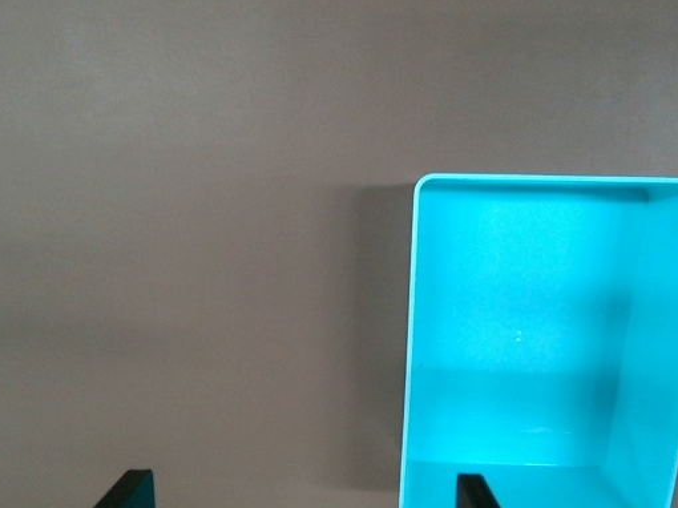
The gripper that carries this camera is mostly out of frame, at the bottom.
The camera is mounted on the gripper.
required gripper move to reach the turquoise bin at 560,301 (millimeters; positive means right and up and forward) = (+229, +16, +346)
